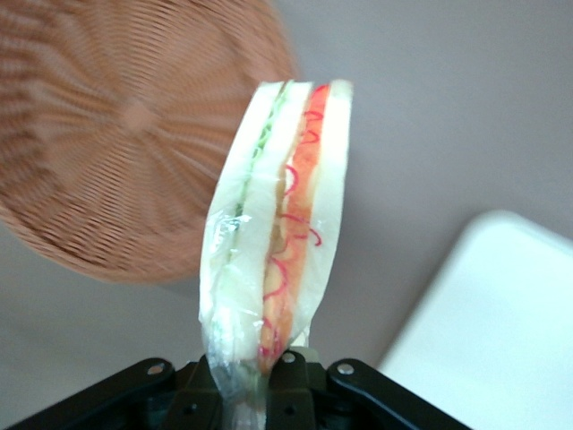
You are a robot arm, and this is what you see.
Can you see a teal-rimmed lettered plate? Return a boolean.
False
At which pixel can you see the sandwich, and how far away, in centimetres?
x=273, y=242, 12.5 centimeters
How far away does the spot at pixel x=441, y=100 sit from the point where this was shot? Answer in a sentence.
From the lens, the spot at pixel x=441, y=100 is about 30.2 centimeters away.
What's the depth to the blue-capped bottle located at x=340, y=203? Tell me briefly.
The camera can't see the blue-capped bottle from here.
